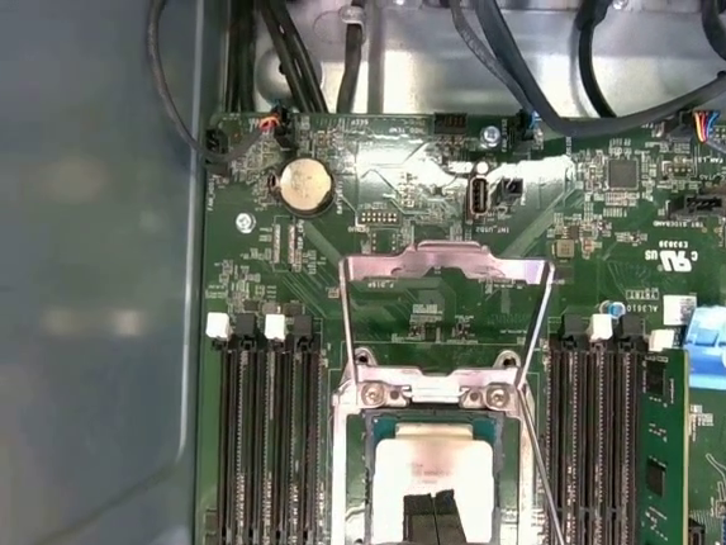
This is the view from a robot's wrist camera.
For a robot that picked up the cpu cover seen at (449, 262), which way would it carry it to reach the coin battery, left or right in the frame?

left

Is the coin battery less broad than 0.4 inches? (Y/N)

N

